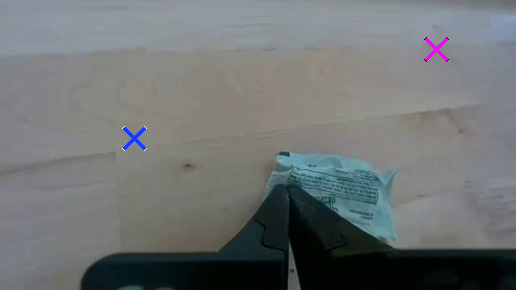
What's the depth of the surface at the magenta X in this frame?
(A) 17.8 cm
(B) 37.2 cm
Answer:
(A) 17.8 cm
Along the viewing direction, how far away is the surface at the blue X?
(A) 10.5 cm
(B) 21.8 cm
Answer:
(A) 10.5 cm
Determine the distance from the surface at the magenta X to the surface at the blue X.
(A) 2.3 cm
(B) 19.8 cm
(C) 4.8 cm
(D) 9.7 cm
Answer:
(B) 19.8 cm
